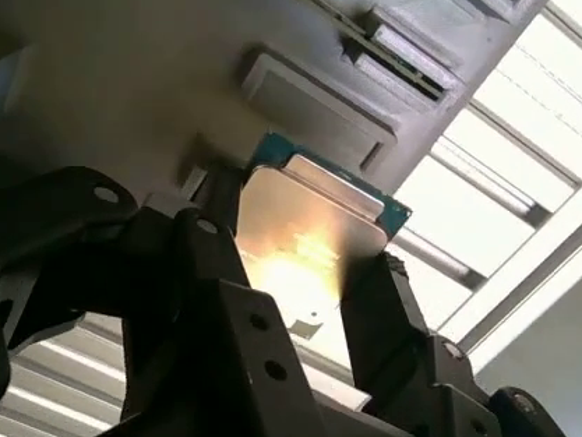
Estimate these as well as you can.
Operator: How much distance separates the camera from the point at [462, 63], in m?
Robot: 0.199
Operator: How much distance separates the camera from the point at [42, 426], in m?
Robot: 0.291
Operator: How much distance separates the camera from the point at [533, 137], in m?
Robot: 0.222
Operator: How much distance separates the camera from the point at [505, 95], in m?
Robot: 0.214
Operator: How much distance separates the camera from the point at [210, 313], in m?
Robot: 0.085
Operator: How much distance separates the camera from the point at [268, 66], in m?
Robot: 0.189
